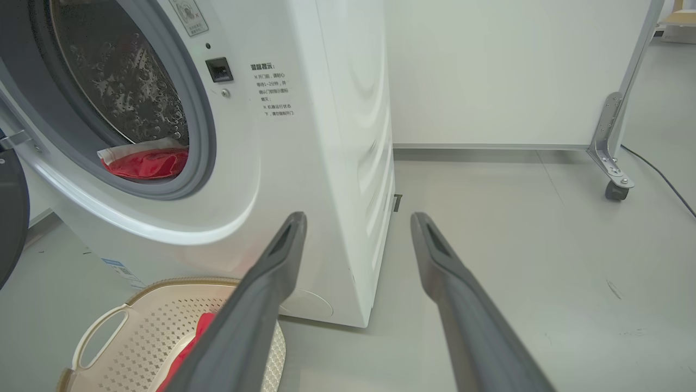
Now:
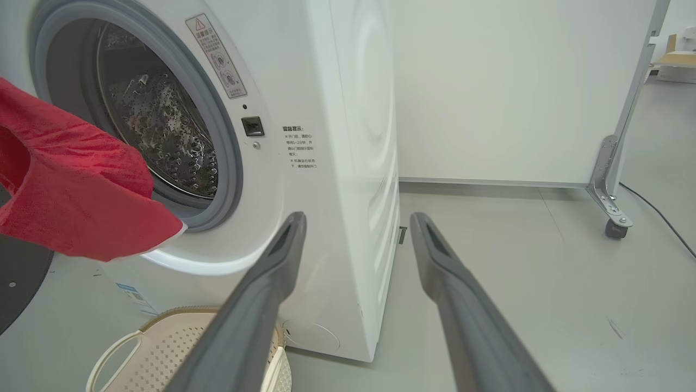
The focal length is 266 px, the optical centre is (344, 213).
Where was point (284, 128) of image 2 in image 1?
[252, 67]
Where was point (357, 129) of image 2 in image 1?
[341, 75]
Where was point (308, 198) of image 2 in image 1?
[287, 154]
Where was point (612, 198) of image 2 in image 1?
[613, 160]
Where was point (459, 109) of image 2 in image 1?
[457, 65]
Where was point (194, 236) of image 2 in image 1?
[171, 203]
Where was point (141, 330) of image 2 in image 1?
[128, 303]
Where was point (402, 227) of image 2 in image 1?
[397, 195]
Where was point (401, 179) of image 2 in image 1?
[395, 146]
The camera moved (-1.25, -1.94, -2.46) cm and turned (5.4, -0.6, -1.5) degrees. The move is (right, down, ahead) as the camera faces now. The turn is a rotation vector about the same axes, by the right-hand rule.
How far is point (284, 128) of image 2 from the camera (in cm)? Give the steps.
Match in image 1: (252, 67)
Lens distortion: small
Corrected for the turn = (252, 67) rotated by (-5.4, 0.6, 1.5) degrees = (263, 96)
Shift in y = 96 - 128 = -32 px
Pixels from centre = 96 - 213 = -117 px
Depth = (focal length * move down - pixels from centre * move ahead) / shift = (266 * (-1.94) - (-117) * (-2.46)) / (-32) = (-516.04 - 287.82) / (-32) = -803.86 / (-32) = 25.1 cm
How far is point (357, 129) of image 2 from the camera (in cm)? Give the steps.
Match in image 1: (341, 75)
Lens distortion: small
Corrected for the turn = (341, 75) rotated by (-5.4, 0.6, 1.5) degrees = (347, 105)
Shift in y = 105 - 129 = -24 px
Pixels from centre = 105 - 213 = -108 px
Depth = (focal length * move down - pixels from centre * move ahead) / shift = (266 * (-1.94) - (-108) * (-2.46)) / (-24) = (-516.04 - 265.68) / (-24) = -781.72 / (-24) = 32.6 cm
